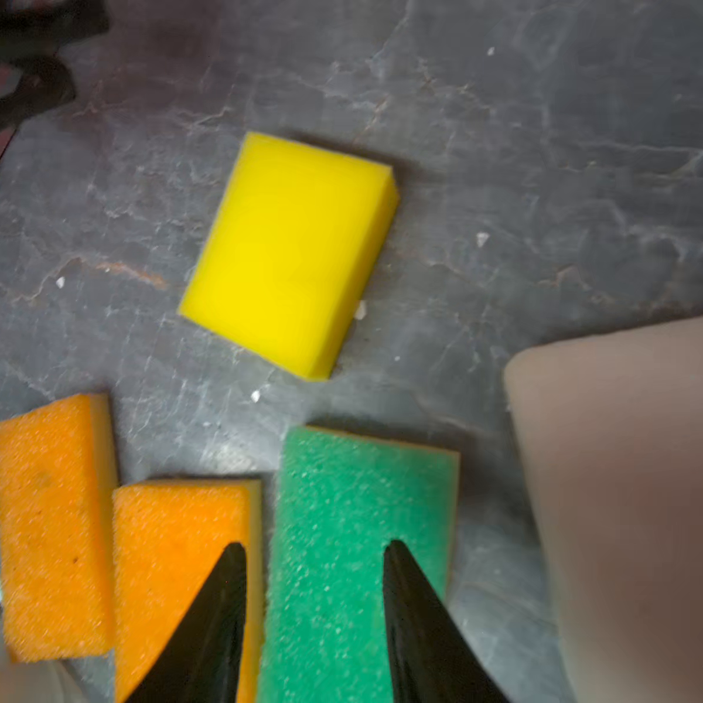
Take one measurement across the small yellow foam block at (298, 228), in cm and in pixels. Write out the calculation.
True size: about 8.3 cm
Edge pixels: (251, 350), (329, 151)
Size in pixels = sqrt((329 - 251)^2 + (350 - 151)^2) = 214 px
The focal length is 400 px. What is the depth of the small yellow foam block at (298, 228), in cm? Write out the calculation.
Depth = focal length * true size / size in pixels = 400 * 8.3 / 214 = 15.5 cm
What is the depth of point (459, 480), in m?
0.160
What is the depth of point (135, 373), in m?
0.221
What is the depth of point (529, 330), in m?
0.157
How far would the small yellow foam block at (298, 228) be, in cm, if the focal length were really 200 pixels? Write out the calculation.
Depth = focal length * true size / size in pixels = 200 * 8.3 / 214 = 7.8 cm
